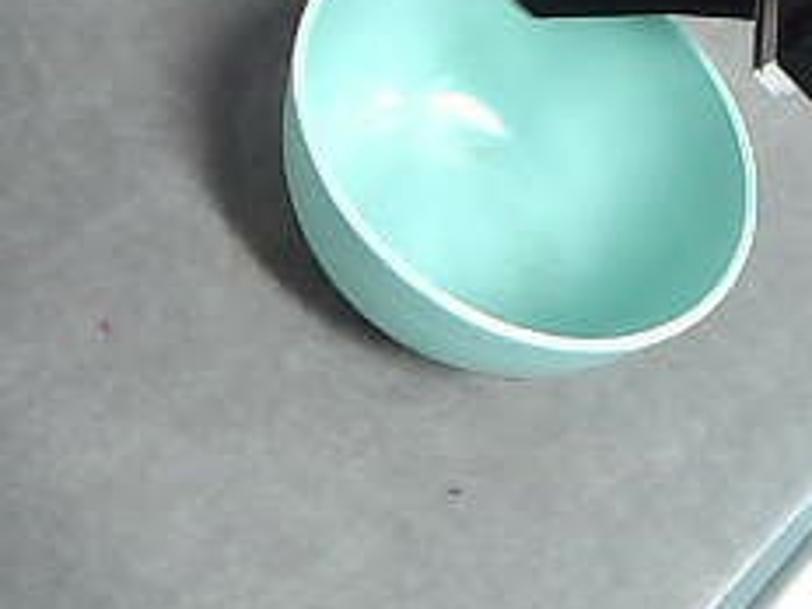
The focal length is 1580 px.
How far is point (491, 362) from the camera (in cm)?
37.0
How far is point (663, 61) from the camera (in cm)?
41.9
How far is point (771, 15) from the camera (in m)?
0.35
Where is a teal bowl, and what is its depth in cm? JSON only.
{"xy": [523, 194], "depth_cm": 43.0}
